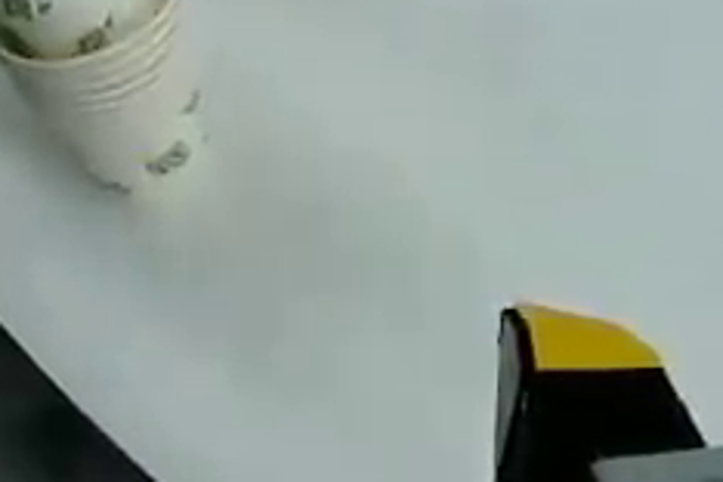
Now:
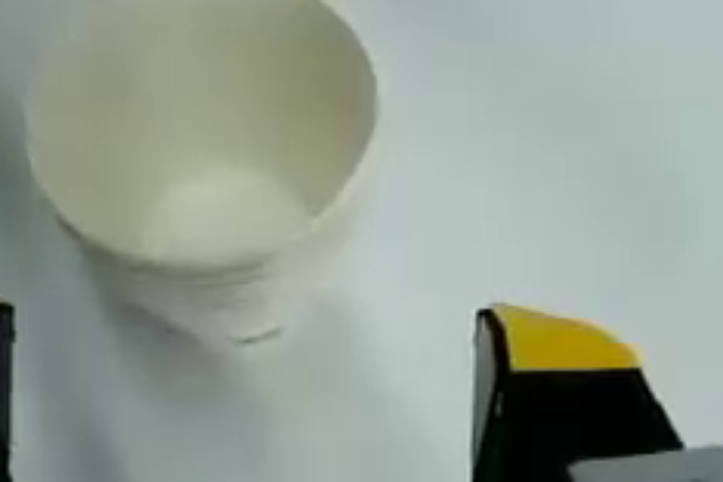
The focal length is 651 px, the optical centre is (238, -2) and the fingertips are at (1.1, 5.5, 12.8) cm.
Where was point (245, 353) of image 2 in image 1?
[169, 202]
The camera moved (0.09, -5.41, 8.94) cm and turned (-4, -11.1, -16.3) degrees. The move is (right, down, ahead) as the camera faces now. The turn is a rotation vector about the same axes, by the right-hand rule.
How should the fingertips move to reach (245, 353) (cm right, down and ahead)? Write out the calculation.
Same point in image 1: (169, 202)
Lens distortion: too large to triangulate
Depth by eye ≈ 19.5 cm
Right of the camera ≈ 0.2 cm
Down from the camera ≈ 11.9 cm
From the fingertips = (right, down, depth) − fingertips = (0.2, 11.9, 19.5) − (1.1, 5.5, 12.8) = (-0.9, 6.4, 6.7) cm
Would closing now pinch that exact spot? no
